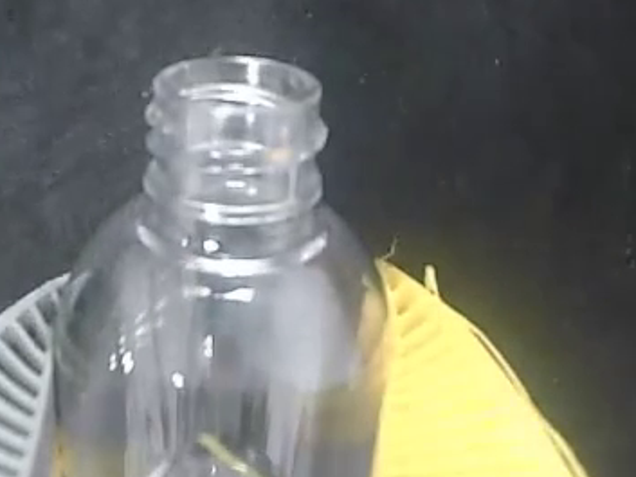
For this image, determine the depth of the surface at <247, 422>. -> About 9.8 cm.
Find the depth of the surface at <345, 303>. -> About 10.5 cm.
What's the spatial distance between the surface at <602, 413> and the surface at <78, 71>? -> About 11.3 cm.
Estimate the camera's range to the surface at <602, 470>. -> About 16.8 cm.
Could you tell me how far apart the surface at <485, 425> and the surface at <345, 303> really are? -> About 2.1 cm.
Which is the more distant of the surface at <78, 71> and the surface at <602, 413>? -> The surface at <602, 413>.
What's the depth of the surface at <485, 425> in this frame? -> About 10.0 cm.
